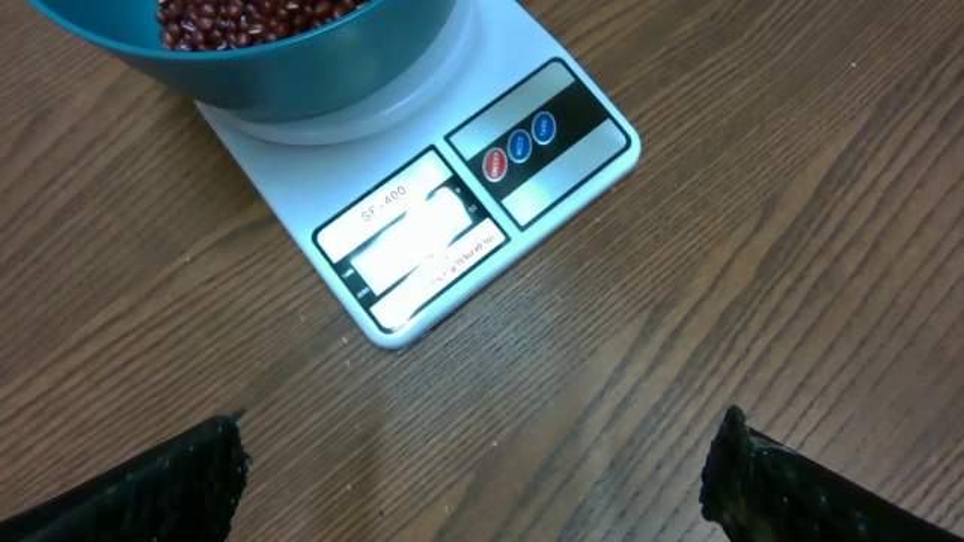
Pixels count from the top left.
- In the gripper frame, what is the left/right and up/down move toward the white scale at (419, 185) in cm?
= left by 2.8, then up by 1.2
- The gripper tips — how far from the bowl at (295, 77) in cm?
= 13.1
- In this picture, how far from the camera is the white scale at (419, 185) in cm?
= 21.5
